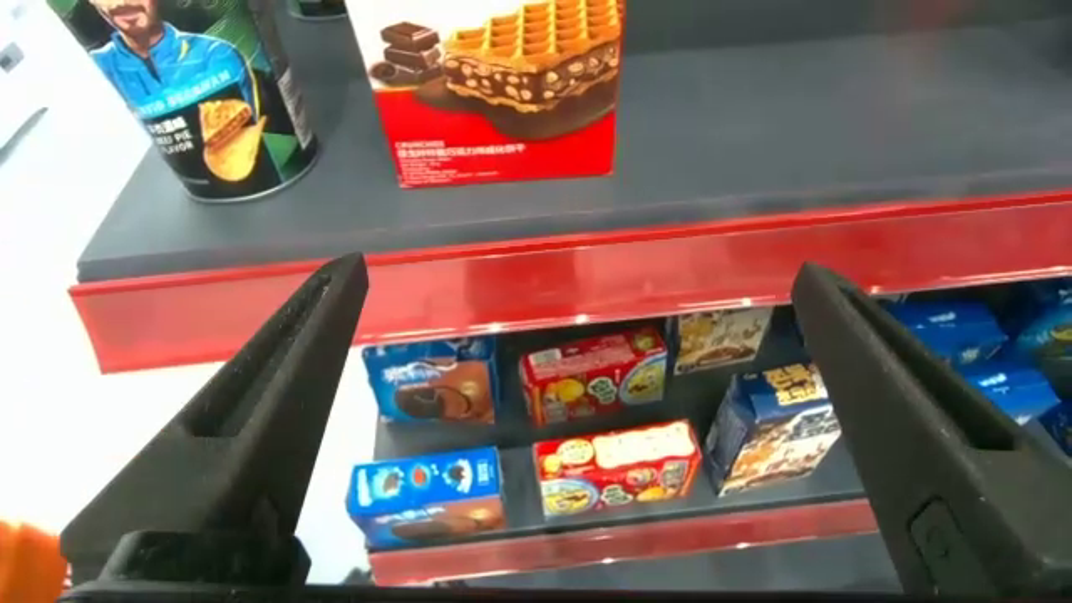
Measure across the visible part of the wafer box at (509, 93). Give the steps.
Actual size ≈ 9.3 cm
Edges: (376, 93), (617, 93)
Apparent size = 617 − 376 = 241 px
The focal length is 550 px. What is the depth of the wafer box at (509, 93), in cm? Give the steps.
Depth = focal length × actual size ÷ apparent size = 550 × 9.3 ÷ 241 = 21.2 cm
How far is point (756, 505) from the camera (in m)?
0.534
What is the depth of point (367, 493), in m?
0.473
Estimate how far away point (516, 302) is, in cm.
23.5
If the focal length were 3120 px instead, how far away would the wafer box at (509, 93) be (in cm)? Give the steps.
Depth = focal length × actual size ÷ apparent size = 3120 × 9.3 ÷ 241 = 120.4 cm
